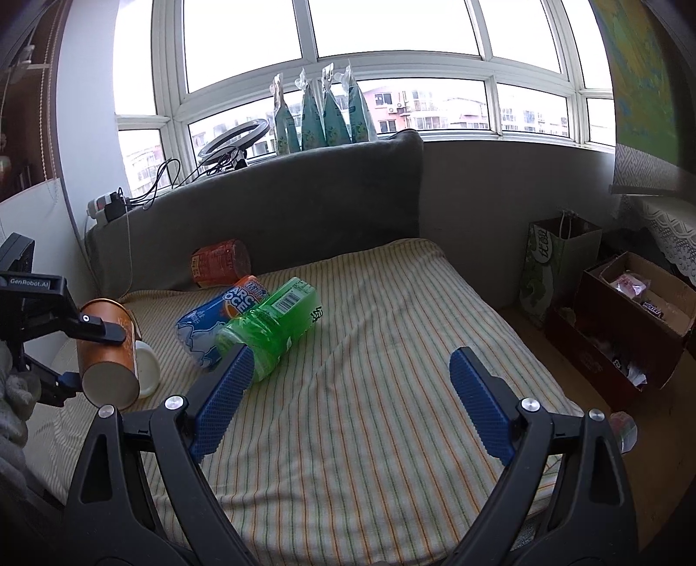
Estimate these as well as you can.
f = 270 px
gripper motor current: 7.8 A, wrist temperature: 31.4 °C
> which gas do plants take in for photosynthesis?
carbon dioxide
> Guess how far the red packet located at <220, 261> is from the lens. Give it in meters. Just the number.
0.422
> Please determine how far apart the paper bag located at <557, 274> and the point located at <218, 318> are. Give it in meters. Just the number.
0.629
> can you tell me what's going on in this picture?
a gripper is reaching over a striped cloth with some colourful packaging on it, in a room with big windows, while another gripper on the left holds a cup.
> What's the camera depth reading for the green bottle located at <274, 327> in meters? Just the number.
0.251
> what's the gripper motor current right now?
the gripper motor current is 7.8 A.
> Using depth, how far is the point located at <370, 414> from the red packet located at <220, 261> in meters? Just the number.
0.354
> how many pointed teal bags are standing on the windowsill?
four of them
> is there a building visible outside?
yes, you can see buildings through the glass.
